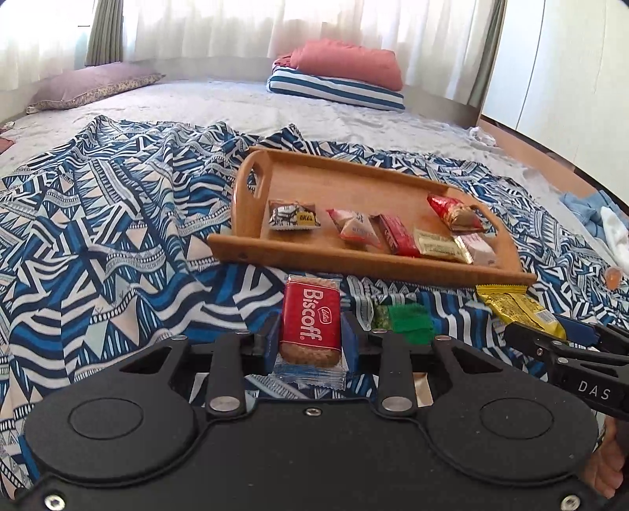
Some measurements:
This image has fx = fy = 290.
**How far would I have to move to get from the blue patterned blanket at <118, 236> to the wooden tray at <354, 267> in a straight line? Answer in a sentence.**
The distance from the blue patterned blanket at <118, 236> to the wooden tray at <354, 267> is 0.227 m.

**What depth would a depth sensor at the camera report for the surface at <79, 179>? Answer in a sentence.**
The range from the camera to the surface at <79, 179> is 0.323 m.

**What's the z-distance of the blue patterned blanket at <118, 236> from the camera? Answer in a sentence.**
From where the picture was taken, the blue patterned blanket at <118, 236> is about 0.239 m away.

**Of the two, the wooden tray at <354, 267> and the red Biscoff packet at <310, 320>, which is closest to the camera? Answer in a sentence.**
Of the wooden tray at <354, 267> and the red Biscoff packet at <310, 320>, the one in front from the camera's view is the red Biscoff packet.

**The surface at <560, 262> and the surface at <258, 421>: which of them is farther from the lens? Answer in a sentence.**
As for the surface at <560, 262> and the surface at <258, 421>, the farther away is the surface at <560, 262>.

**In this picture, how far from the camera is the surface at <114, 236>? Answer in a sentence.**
The surface at <114, 236> lies at roughly 0.237 m from the camera.

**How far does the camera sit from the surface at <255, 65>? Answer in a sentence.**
The surface at <255, 65> appears at a camera distance of 1.373 m.

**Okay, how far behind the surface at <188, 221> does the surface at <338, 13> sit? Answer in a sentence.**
The camera's distance to the surface at <338, 13> is greater than its distance to the surface at <188, 221> by 0.955 m.

